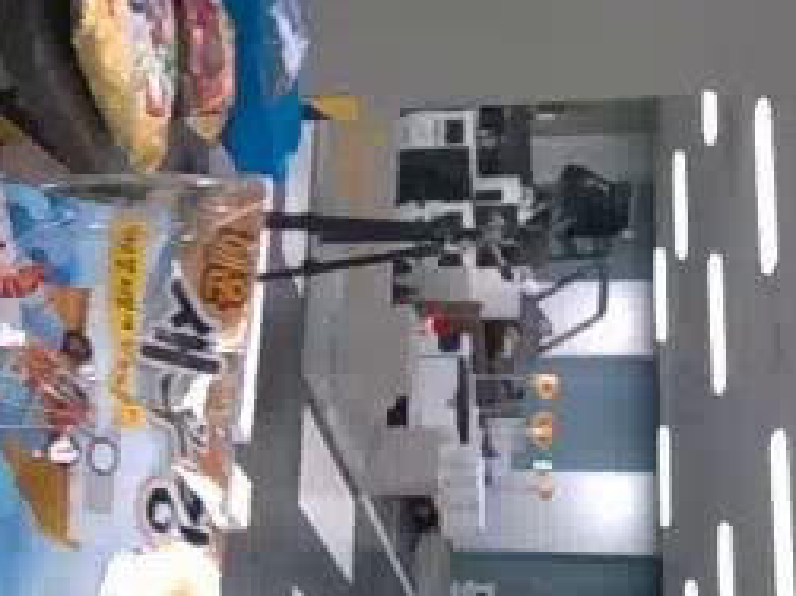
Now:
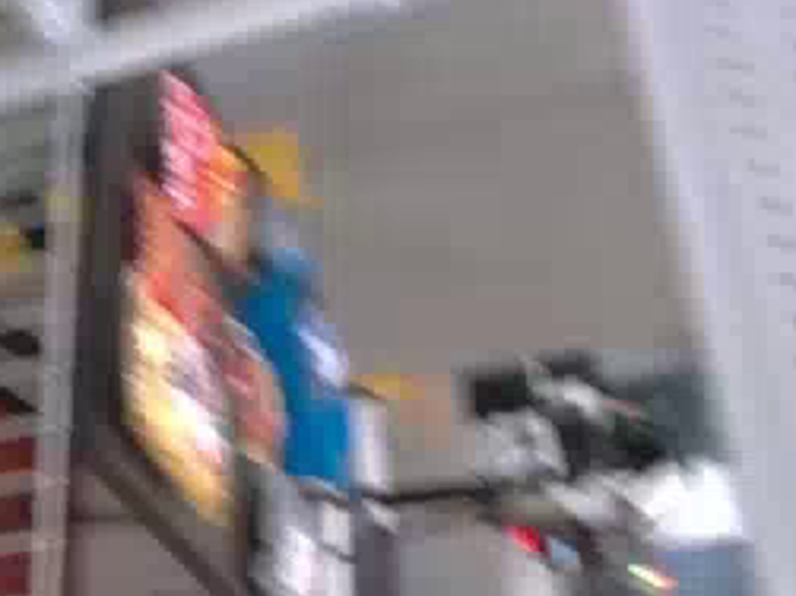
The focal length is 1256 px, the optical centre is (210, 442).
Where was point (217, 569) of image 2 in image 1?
hidden
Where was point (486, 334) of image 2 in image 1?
[456, 66]
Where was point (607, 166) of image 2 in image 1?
out of view
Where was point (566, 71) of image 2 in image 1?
out of view
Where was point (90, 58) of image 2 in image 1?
out of view
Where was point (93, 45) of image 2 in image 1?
out of view
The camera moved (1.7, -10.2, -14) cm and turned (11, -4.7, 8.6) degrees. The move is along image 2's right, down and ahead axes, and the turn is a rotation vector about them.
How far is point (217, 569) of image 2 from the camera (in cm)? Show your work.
In image 1: hidden, so can't triangulate
Depth ≈ 146.5 cm
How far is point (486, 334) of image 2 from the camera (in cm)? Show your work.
In image 1: (456, 66)
Lens distortion: small
Corrected for the turn = (456, 66) rotated by (-11, 4.7, -8.6) degrees = (512, 273)
Parallax in y = 273 - 334 = -61 px
Pixels from centre = 273 - 442 = -169 px
Depth = (focal length · move down - pixels from centre · move ahead) / parallax = (1256 · (-10.2) - (-169) · (-14)) / (-61) = (-12811.2 - 2366) / (-61) = -15177.2 / (-61) = 248.8 cm
